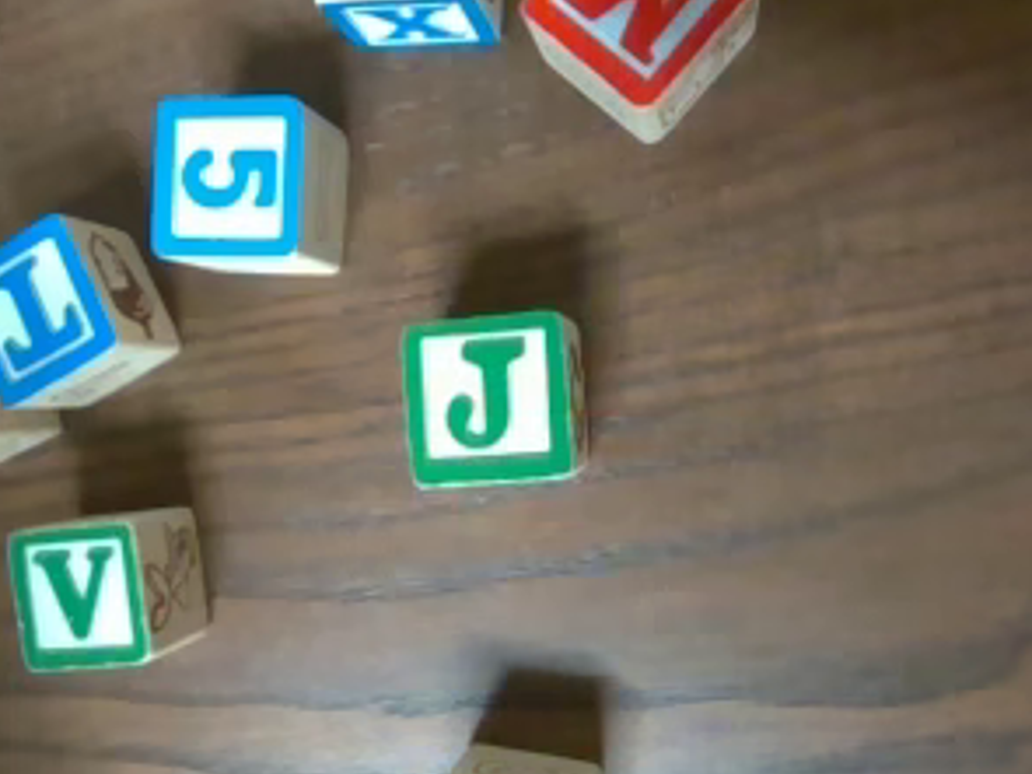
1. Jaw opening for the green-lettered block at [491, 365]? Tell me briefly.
3.2 centimeters wide.
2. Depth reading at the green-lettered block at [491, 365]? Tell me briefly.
Estimated at 20.5 centimeters.
